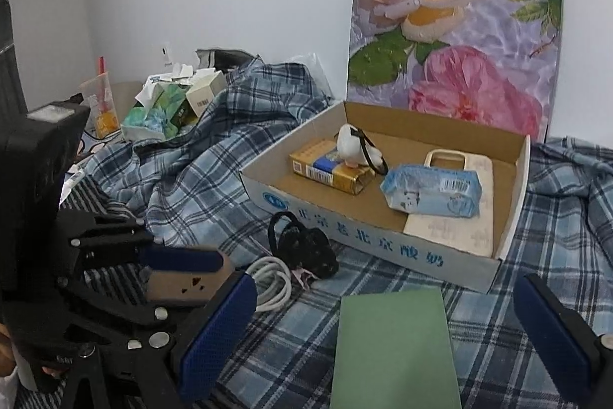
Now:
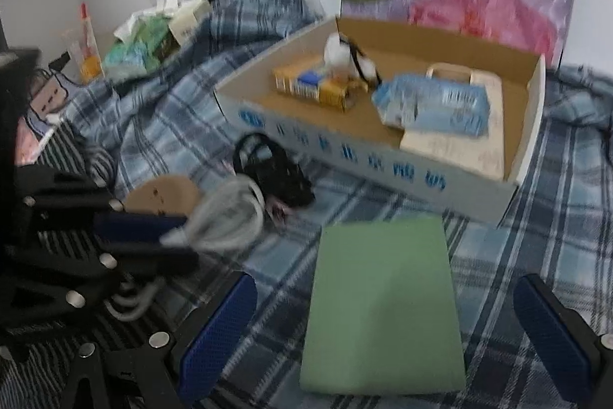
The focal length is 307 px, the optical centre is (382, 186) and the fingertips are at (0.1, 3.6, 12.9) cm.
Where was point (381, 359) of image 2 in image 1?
[394, 399]
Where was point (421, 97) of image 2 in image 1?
[422, 185]
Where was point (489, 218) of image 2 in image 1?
[480, 287]
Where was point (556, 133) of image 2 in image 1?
[540, 206]
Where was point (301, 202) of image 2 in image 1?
[322, 275]
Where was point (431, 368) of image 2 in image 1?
[435, 404]
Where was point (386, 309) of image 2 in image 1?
[397, 360]
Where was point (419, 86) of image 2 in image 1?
[420, 176]
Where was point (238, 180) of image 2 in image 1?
[267, 256]
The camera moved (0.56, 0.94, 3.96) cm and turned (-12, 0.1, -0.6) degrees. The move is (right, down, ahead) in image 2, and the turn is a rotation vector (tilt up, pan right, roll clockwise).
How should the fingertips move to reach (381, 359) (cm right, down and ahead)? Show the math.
In image 1: (394, 399)
Lens distortion: too large to triangulate
Depth ≈ 11.5 cm
Right of the camera ≈ 0.0 cm
Down from the camera ≈ 7.4 cm
From the fingertips = (right, down, depth) - fingertips = (0.0, 7.4, 11.5) - (0.1, 3.6, 12.9) = (-0.1, 3.8, -1.4) cm
If I closed now, would that point be between the fingertips? no
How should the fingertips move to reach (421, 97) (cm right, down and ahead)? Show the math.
In image 1: (422, 185)
Lens distortion: too large to triangulate
Depth ≈ 20.1 cm
Right of the camera ≈ 2.6 cm
Down from the camera ≈ -6.0 cm
From the fingertips = (right, down, depth) - fingertips = (2.6, -6.0, 20.1) - (0.1, 3.6, 12.9) = (2.5, -9.6, 7.2) cm
If I closed now, would that point be between the fingertips? no
